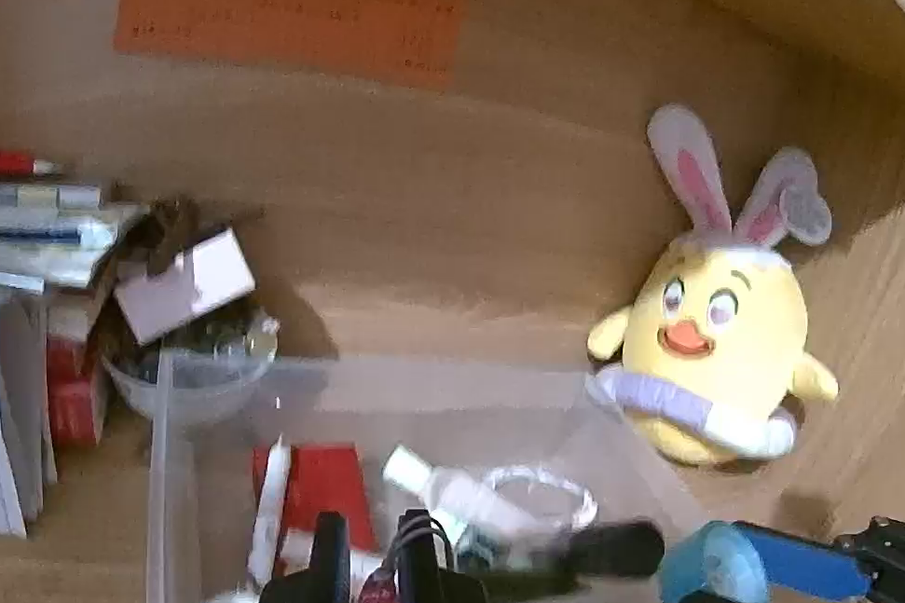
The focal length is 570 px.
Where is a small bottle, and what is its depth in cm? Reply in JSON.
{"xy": [449, 490], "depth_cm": 31.9}
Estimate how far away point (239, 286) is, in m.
0.30
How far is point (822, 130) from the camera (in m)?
0.34
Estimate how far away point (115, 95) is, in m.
0.28
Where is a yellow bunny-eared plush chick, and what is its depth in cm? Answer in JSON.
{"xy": [718, 322], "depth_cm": 35.3}
